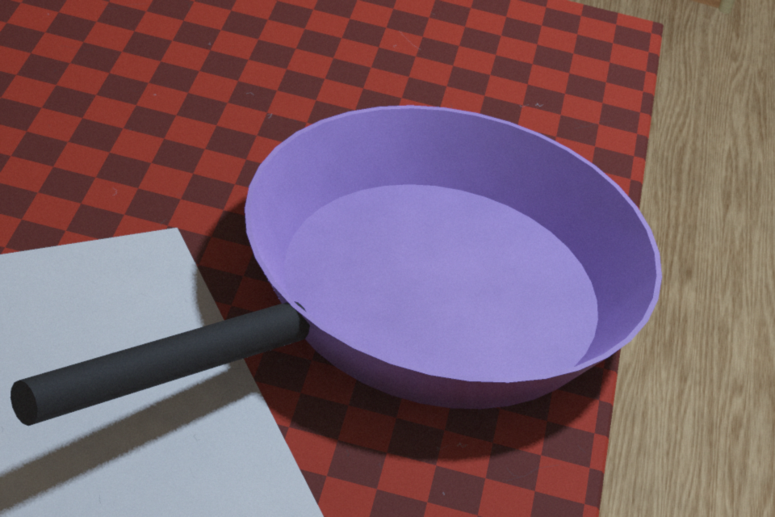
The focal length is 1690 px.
the pan seen at [415, 266] depth value (cm) = 100
pixel [243, 253] to the pan seen at [415, 266] dist (cm) = 10
measured depth of pixel [144, 388] (cm) = 82
pixel [647, 94] observed depth (cm) = 118
pixel [401, 183] z distance from camera (cm) = 105
lens-to-pixel [481, 172] distance (cm) = 106
depth to pixel [585, 304] (cm) = 100
farthest of pixel [77, 374] and pixel [243, 253] = pixel [243, 253]
